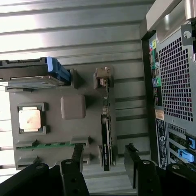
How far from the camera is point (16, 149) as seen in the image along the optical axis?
0.302 metres

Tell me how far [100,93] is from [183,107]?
161 millimetres

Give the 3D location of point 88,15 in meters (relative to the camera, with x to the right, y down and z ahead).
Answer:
(-0.019, -0.172, 0.336)

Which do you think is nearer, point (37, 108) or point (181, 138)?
point (181, 138)

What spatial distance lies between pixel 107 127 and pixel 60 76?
0.110 m

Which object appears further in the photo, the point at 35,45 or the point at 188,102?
the point at 35,45

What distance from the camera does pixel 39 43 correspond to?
13.22 inches

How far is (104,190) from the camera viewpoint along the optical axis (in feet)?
1.118

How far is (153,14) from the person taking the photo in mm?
255

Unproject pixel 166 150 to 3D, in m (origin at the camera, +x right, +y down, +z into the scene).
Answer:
(0.140, 0.108, 0.328)

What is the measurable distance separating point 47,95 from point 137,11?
257 millimetres

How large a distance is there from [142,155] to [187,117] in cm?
16.3

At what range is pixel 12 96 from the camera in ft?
1.076

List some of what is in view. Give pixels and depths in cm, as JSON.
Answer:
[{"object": "gpu", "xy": [105, 140], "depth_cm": 26.1}]

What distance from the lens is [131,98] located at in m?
0.340

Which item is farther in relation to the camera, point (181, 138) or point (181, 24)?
point (181, 138)

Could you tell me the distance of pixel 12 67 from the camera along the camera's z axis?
0.182 metres

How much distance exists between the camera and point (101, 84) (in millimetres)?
263
